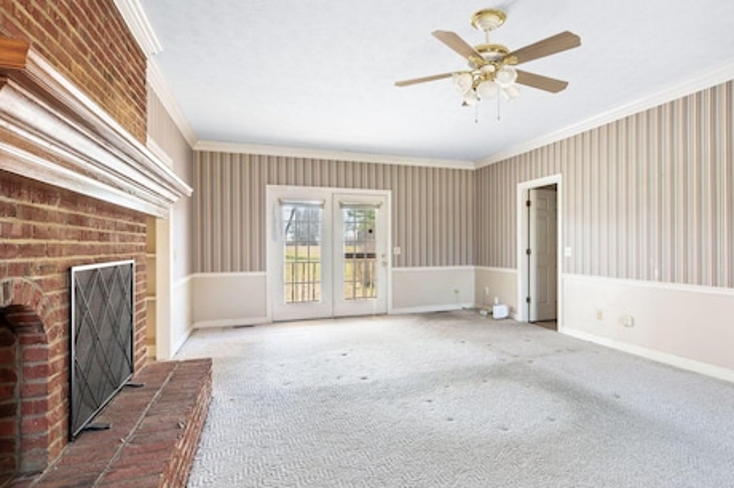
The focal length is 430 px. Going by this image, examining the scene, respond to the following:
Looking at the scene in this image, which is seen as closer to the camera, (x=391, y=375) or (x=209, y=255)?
(x=391, y=375)

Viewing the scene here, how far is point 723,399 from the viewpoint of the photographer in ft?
9.34

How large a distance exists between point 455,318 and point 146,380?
451cm

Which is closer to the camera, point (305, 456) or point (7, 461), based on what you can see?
point (7, 461)

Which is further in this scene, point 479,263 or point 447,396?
point 479,263

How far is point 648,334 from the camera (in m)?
3.98

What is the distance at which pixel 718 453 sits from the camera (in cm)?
211

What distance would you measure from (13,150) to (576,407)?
3.18m

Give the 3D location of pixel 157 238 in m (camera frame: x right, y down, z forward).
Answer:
(-1.93, -0.05, 4.34)

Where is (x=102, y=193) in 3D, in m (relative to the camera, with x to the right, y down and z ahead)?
(-1.08, -0.21, 1.95)

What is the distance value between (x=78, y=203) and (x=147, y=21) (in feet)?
5.11

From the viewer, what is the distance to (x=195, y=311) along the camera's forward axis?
241 inches

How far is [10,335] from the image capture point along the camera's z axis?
172 cm

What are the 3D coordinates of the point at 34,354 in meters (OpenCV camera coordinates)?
(-1.18, 0.40, 1.72)

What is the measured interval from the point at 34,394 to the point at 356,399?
197 centimetres

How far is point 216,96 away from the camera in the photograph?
4.40 meters

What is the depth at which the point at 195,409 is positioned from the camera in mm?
2451

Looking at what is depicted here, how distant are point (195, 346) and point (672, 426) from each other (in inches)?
179

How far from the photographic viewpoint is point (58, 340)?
1.83 m

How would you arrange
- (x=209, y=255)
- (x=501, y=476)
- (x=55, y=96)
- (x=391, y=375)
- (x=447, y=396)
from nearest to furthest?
(x=55, y=96) < (x=501, y=476) < (x=447, y=396) < (x=391, y=375) < (x=209, y=255)

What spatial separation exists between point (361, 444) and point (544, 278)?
15.2ft

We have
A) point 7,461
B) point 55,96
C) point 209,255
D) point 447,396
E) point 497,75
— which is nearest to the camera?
point 55,96

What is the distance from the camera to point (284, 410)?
3051 millimetres
